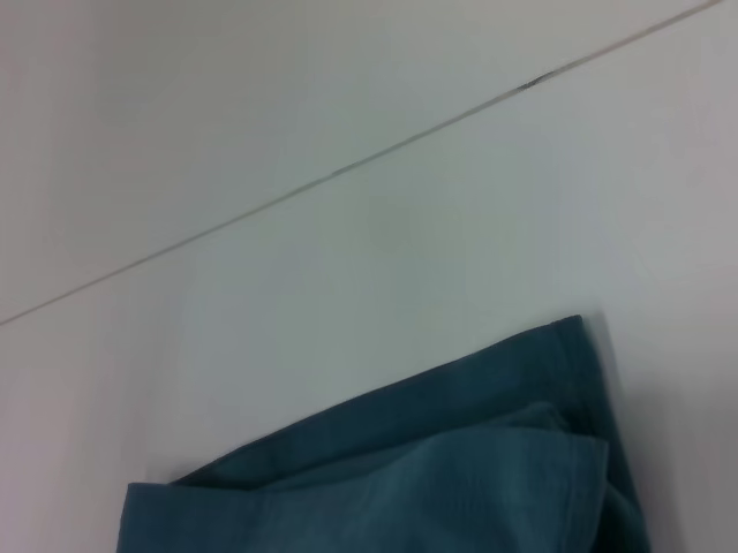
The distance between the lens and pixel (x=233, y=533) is 12.4 in.
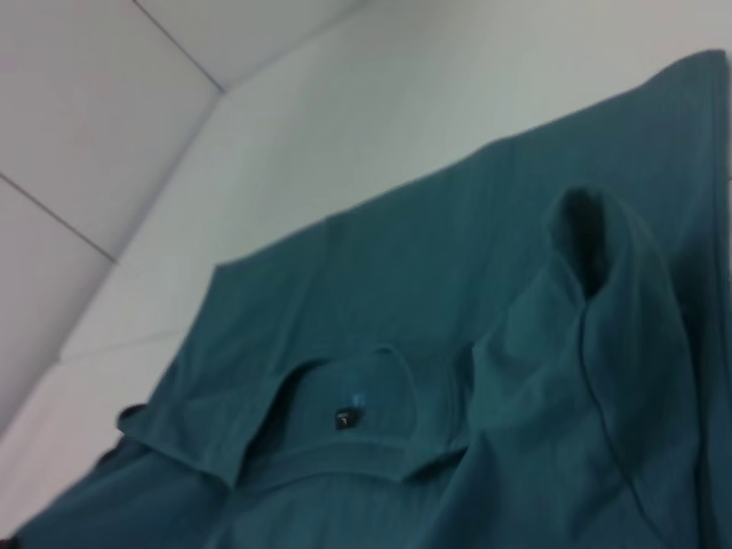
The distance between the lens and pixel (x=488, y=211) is 20.2 in.
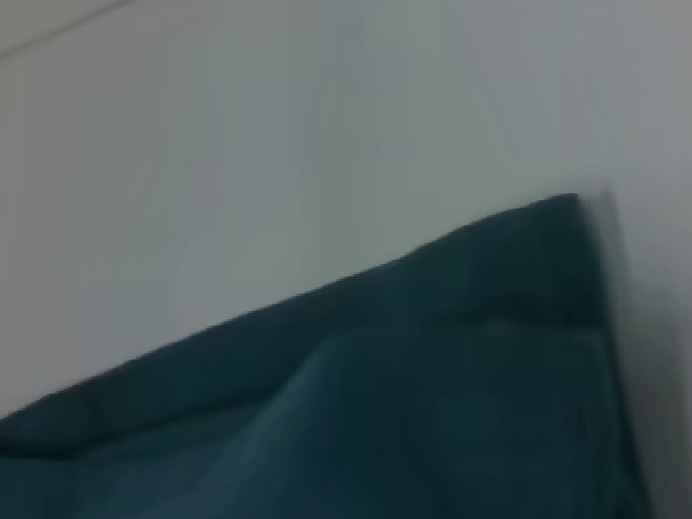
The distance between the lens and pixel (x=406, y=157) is 12.0 in.
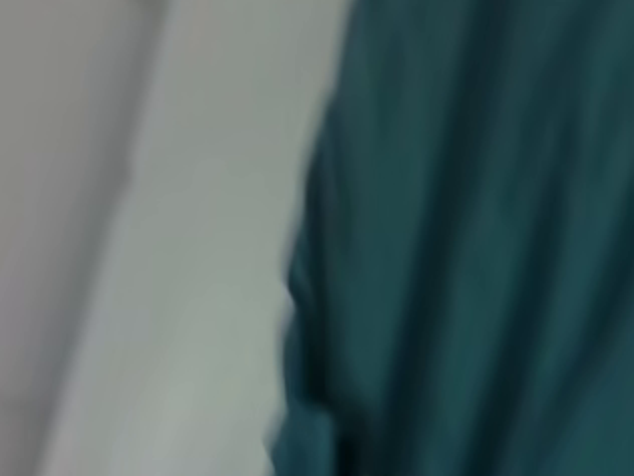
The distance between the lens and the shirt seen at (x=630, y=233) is 17.2 in.
